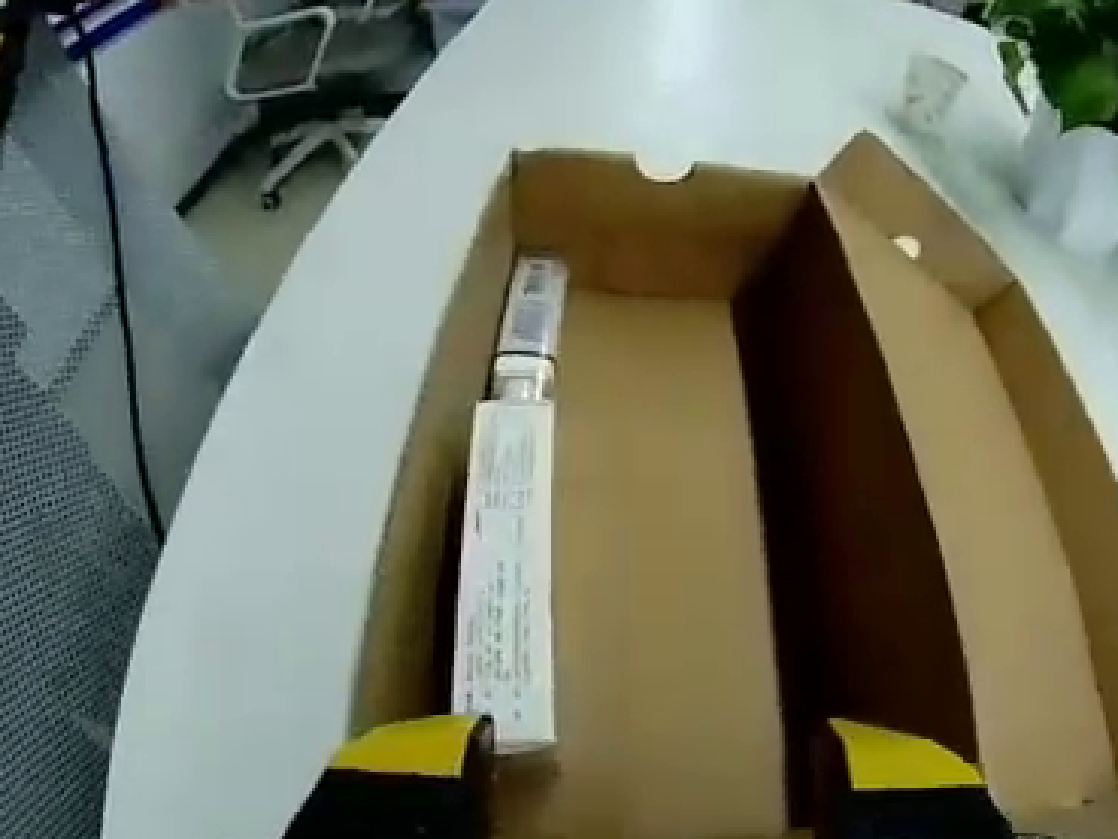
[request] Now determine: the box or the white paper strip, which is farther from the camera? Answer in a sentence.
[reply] Of the box and the white paper strip, the one with the larger depth is the box.
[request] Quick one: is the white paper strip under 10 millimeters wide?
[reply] nope
